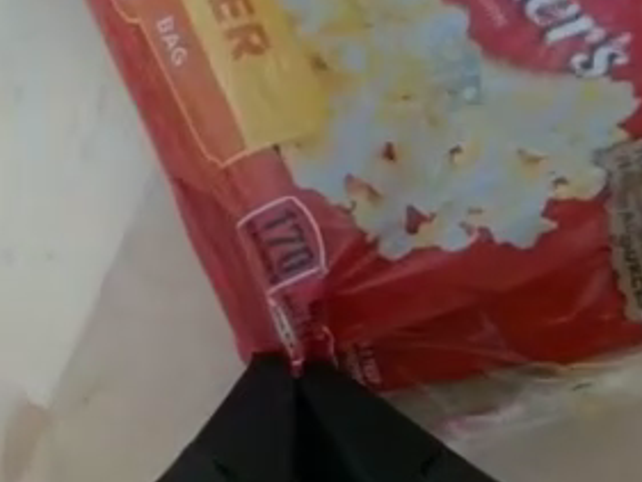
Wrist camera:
Question: Which is closer to the camera if you compare point (122, 87) and point (332, 172)?
Answer: Point (332, 172).

Question: Depth-wise, which is further back, point (254, 263) or point (46, 156)?
Answer: Point (46, 156).

Question: How far off is point (611, 103) from whoever took this picture in cm?
Answer: About 10.5 cm.

Question: Say the depth of point (485, 81). [cm]
Answer: About 10.7 cm.

Question: How far from the camera would you say point (398, 51) is in cm?
Answer: About 10.7 cm.

